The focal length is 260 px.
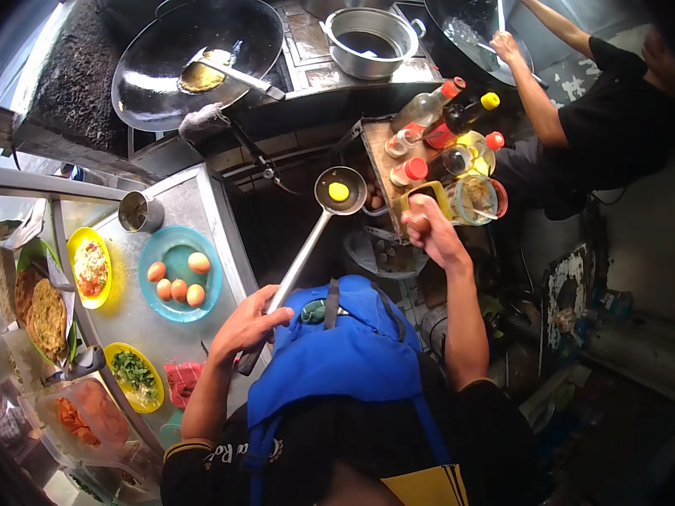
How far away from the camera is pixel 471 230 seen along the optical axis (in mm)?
1481

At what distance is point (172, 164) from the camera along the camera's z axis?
2.087 feet

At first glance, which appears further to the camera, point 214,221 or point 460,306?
point 214,221

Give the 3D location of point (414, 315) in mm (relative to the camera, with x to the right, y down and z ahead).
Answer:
(461, 372, 1467)

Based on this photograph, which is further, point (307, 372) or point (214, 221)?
point (214, 221)

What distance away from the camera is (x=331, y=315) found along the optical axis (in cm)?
47.0

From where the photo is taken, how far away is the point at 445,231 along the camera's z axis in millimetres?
406

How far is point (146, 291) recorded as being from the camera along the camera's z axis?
48.7cm

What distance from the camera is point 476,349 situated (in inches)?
14.38

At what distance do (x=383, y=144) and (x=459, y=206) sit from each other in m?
0.255

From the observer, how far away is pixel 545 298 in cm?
70.0

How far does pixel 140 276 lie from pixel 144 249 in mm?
66

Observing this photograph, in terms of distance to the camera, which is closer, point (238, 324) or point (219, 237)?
point (238, 324)

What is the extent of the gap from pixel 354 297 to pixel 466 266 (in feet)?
0.818

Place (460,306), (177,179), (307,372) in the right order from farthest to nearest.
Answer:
(177,179) > (460,306) > (307,372)

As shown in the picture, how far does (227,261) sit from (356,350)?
1.168 ft

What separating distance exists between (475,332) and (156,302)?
0.670m

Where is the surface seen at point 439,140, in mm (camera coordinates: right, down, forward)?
(263, -292, 587)

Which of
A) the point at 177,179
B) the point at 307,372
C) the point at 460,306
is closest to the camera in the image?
the point at 307,372

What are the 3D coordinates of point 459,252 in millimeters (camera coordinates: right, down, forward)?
(206, -2, 405)

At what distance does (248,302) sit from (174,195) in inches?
14.09

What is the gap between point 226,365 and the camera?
341 mm

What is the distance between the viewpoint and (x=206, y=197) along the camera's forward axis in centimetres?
53.0
